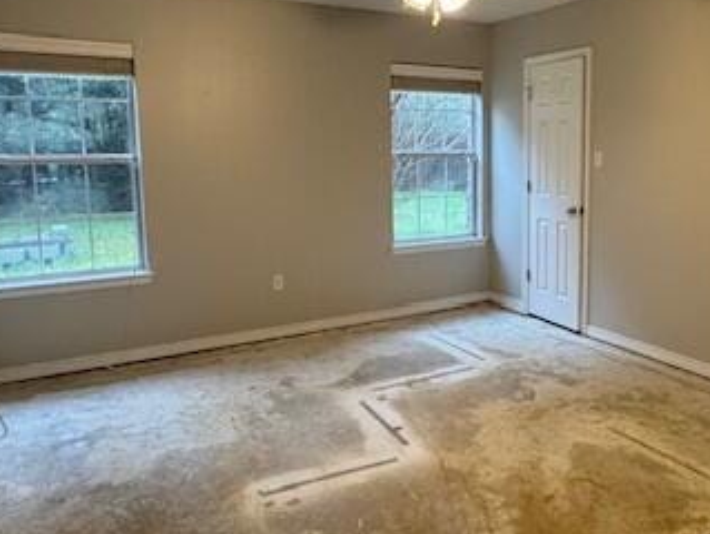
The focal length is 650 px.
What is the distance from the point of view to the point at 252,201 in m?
4.74

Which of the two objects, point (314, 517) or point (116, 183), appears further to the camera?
point (116, 183)

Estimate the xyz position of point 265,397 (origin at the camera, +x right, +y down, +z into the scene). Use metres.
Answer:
(-0.47, 0.73, 3.86)

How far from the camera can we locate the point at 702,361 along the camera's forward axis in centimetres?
376

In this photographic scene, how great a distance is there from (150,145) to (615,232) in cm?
317

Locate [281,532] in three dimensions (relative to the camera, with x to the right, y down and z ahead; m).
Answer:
(-0.25, 0.97, 2.55)

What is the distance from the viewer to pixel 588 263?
4539 millimetres

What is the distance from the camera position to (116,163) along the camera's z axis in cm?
438

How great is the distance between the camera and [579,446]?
9.84 feet

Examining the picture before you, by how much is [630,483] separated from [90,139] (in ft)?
12.1

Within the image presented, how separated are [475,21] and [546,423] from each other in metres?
3.43

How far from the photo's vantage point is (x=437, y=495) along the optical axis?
8.84ft

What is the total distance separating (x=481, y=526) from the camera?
2.46 meters

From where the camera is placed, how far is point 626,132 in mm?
4096

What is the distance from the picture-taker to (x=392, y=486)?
2796mm

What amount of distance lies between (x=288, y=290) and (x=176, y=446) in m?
1.81

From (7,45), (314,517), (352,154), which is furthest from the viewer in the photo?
(352,154)

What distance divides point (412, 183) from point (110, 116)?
228 cm

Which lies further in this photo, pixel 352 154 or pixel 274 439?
pixel 352 154

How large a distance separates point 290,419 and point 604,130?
110 inches

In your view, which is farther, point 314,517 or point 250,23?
point 250,23

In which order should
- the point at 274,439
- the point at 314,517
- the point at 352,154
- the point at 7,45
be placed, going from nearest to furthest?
the point at 314,517
the point at 274,439
the point at 7,45
the point at 352,154

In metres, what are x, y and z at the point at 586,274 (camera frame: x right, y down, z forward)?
(1.71, 0.06, 4.56)
